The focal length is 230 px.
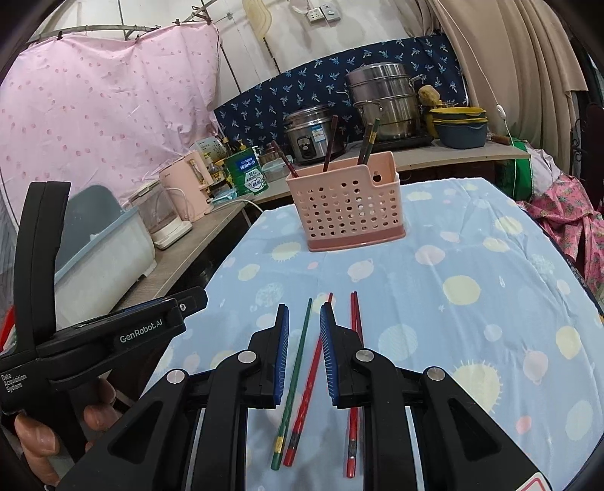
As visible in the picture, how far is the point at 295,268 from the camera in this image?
1.340ft

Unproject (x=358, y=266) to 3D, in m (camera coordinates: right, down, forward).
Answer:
(0.086, 0.020, 0.358)

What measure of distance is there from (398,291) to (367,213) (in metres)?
0.147

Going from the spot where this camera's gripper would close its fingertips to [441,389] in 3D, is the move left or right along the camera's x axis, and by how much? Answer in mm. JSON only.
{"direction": "right", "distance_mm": 40}

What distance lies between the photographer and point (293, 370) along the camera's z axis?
0.248 metres

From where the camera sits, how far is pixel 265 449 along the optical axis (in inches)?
6.75

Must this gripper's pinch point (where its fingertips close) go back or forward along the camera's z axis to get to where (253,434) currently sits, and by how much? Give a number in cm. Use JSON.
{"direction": "forward", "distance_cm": 5.9}

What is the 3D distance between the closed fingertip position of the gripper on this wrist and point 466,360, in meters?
0.187

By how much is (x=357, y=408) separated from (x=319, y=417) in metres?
0.039

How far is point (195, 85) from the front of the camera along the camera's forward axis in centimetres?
95.2

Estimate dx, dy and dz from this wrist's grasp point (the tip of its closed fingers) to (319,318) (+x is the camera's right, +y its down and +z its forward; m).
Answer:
(0.020, 0.049, 0.174)

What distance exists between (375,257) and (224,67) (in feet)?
5.007

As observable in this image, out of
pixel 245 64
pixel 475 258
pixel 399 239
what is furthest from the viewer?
pixel 245 64

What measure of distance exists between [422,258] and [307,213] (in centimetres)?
20.6

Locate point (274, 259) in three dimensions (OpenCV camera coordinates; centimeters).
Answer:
(-5.6, 1.0, 45.5)

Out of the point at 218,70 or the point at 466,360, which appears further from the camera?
the point at 218,70

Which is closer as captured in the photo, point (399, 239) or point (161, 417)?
point (161, 417)

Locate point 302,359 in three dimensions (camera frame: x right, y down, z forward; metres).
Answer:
(-0.001, 0.125, 0.258)

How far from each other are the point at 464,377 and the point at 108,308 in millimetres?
665

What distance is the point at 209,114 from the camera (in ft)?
3.745

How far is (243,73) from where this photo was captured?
3.593ft

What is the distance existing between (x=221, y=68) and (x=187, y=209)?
1074 millimetres

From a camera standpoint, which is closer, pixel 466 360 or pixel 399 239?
pixel 466 360

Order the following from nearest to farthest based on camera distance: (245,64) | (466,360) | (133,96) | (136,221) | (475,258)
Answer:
(466,360) → (475,258) → (136,221) → (133,96) → (245,64)

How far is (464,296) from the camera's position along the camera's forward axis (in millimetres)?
240

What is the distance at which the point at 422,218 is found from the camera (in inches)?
16.21

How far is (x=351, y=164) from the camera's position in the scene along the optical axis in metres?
0.387
